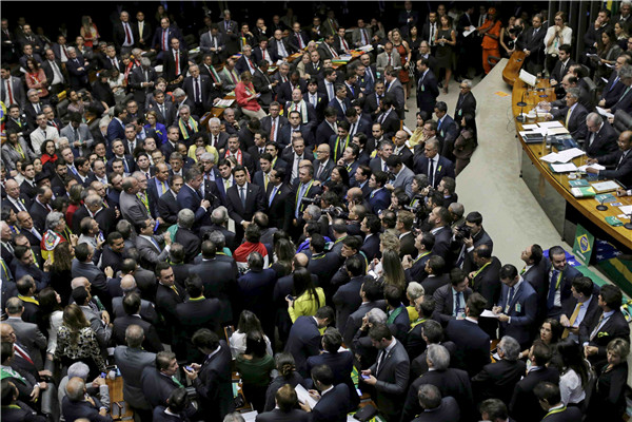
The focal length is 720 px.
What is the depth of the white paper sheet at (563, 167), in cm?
919.5
